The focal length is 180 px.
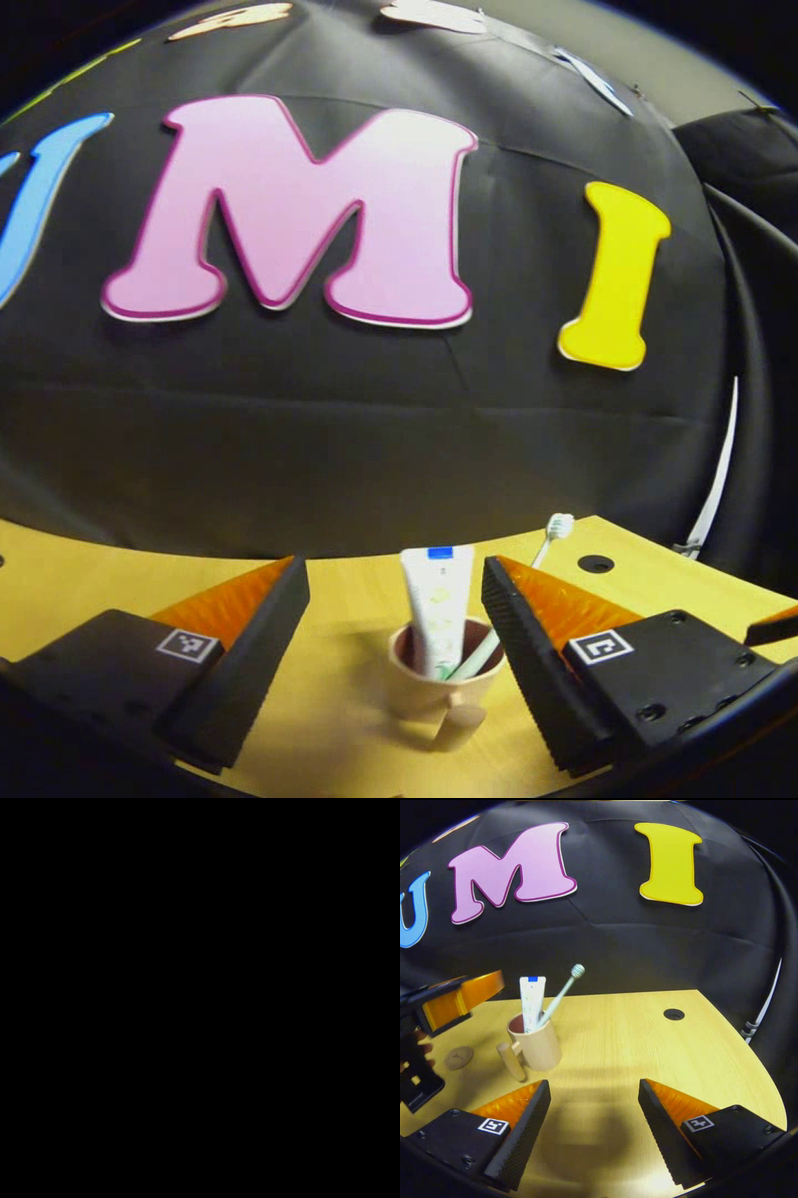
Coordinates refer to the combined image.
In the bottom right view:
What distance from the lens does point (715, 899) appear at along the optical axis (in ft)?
1.066

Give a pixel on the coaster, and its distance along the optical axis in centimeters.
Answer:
(459, 1057), 30.8 centimeters

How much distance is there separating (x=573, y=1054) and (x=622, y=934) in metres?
0.344

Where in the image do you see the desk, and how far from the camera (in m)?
(658, 1049), 0.319 m

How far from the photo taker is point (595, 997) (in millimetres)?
554

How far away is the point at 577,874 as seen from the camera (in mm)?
316

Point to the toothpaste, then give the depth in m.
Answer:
(532, 995), 0.280 m

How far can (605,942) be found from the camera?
44.4cm

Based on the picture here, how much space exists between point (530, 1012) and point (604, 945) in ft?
0.930

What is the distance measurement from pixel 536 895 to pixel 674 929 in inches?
14.26

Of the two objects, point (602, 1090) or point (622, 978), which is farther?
point (622, 978)

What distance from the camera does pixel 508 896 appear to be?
333 mm

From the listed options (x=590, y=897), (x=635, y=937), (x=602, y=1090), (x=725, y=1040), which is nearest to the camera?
(x=602, y=1090)

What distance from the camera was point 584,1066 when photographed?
29.6 cm

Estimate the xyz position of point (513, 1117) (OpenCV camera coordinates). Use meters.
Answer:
(-0.050, 0.079, 0.074)

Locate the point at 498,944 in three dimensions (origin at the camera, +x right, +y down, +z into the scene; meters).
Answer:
(-0.282, -0.178, 0.426)

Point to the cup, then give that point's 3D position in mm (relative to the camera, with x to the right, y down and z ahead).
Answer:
(538, 1044), at (-96, 83, 266)

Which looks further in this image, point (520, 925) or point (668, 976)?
point (668, 976)

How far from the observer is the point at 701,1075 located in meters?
0.241

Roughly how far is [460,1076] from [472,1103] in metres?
0.093

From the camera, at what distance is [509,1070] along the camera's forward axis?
242mm
